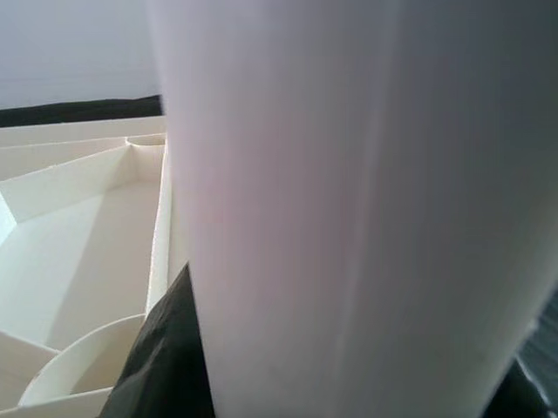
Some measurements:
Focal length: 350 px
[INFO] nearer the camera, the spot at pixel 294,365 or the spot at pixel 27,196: The spot at pixel 294,365
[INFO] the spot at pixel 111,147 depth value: 11.3 in
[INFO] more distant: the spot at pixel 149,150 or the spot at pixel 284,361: The spot at pixel 149,150
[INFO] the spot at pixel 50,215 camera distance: 9.6 in
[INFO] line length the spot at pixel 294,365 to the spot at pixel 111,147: 10.7 in
